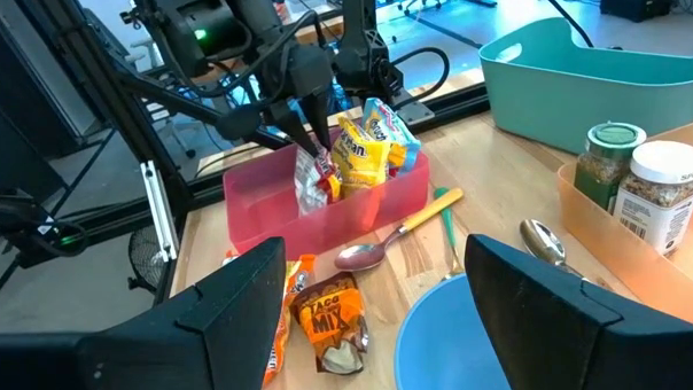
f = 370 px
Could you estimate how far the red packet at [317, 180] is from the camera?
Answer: From the lens, the red packet at [317, 180] is about 45.6 cm away.
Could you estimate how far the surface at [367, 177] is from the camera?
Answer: From the lens, the surface at [367, 177] is about 44.1 cm away.
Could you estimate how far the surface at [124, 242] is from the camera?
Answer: From the lens, the surface at [124, 242] is about 215.5 cm away.
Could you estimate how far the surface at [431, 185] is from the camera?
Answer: From the lens, the surface at [431, 185] is about 51.7 cm away.
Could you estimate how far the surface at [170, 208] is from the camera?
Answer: From the lens, the surface at [170, 208] is about 59.5 cm away.
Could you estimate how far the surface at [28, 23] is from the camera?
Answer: From the lens, the surface at [28, 23] is about 317.0 cm away.
